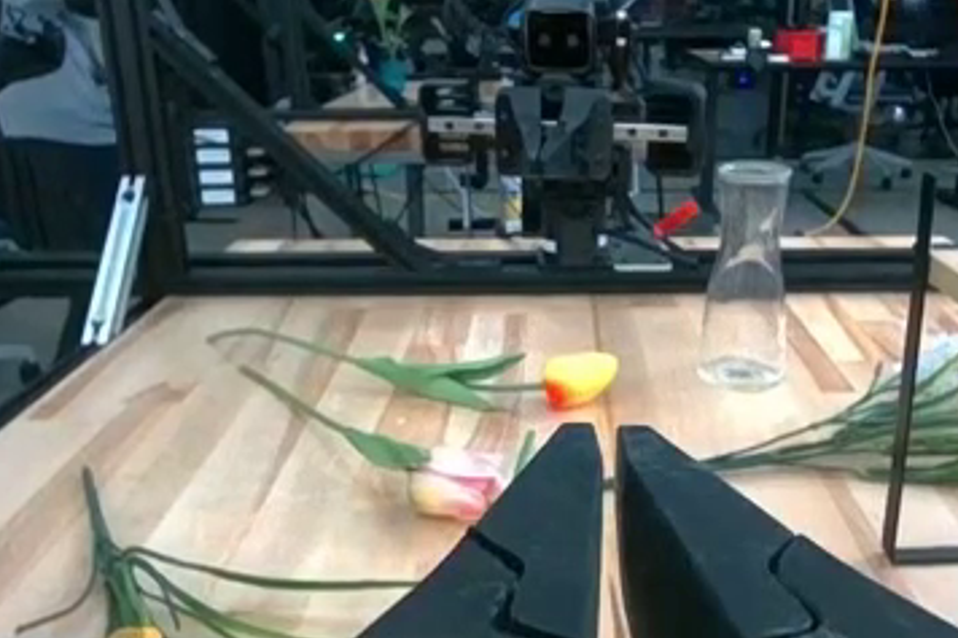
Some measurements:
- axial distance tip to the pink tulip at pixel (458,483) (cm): 29
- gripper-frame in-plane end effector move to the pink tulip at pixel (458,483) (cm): left by 5, then down by 18
